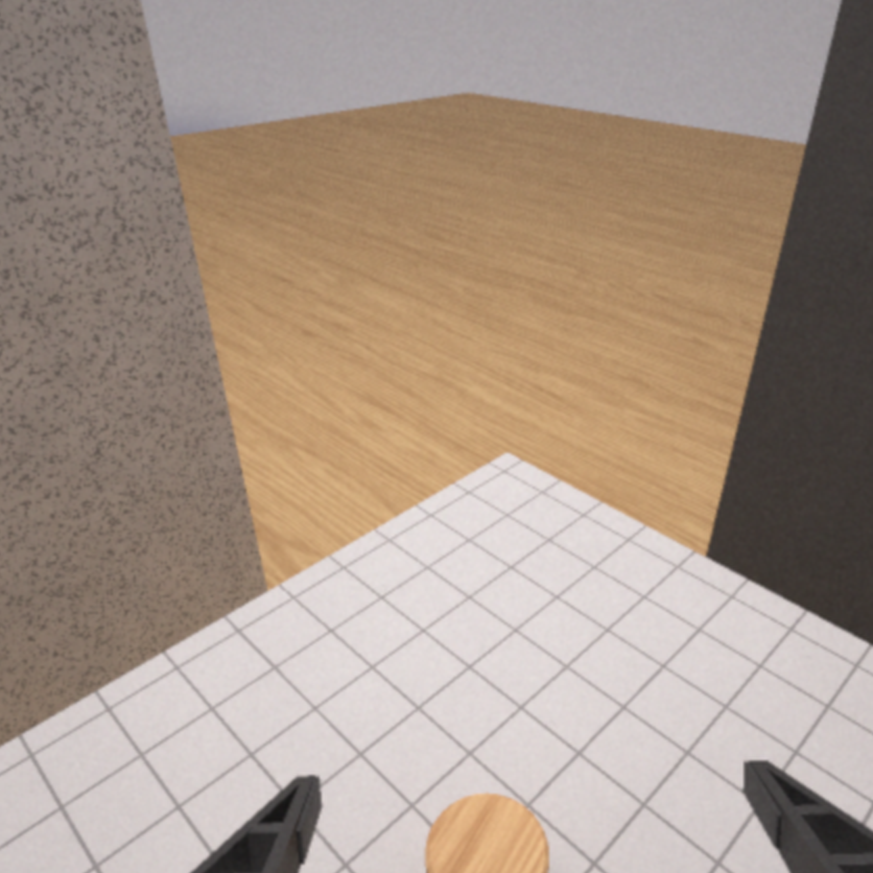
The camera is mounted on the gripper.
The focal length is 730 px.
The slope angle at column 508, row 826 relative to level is 0°.
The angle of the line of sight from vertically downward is 58°.
